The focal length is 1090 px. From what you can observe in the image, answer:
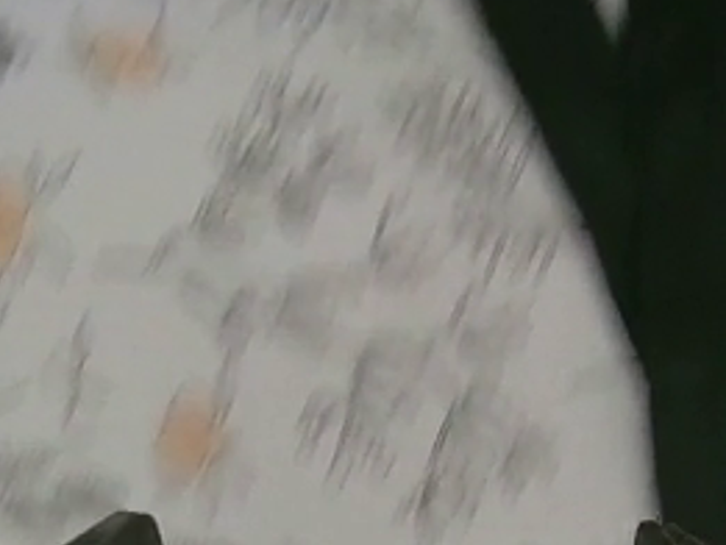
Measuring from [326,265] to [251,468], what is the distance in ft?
0.147

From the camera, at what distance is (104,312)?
0.225m

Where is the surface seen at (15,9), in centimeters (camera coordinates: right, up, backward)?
(-6.9, 5.1, -22.4)

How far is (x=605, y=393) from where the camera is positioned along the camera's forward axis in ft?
0.736

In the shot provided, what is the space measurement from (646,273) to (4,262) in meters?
0.131

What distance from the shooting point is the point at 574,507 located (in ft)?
0.737

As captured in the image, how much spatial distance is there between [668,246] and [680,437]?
0.040m

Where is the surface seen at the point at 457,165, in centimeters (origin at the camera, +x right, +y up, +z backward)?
(1.9, 2.1, -22.4)

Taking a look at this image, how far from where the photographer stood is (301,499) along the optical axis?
225mm

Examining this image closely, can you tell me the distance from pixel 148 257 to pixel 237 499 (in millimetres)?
53

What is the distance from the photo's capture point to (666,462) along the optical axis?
0.224 m

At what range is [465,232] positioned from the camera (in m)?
0.224

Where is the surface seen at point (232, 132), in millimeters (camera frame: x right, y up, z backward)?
(-26, 28, -224)

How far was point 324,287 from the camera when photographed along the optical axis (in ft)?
0.736

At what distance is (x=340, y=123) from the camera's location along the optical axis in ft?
0.734

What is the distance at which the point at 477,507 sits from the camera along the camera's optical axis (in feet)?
0.737

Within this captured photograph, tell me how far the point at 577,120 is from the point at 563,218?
0.064 feet

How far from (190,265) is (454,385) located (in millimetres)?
59
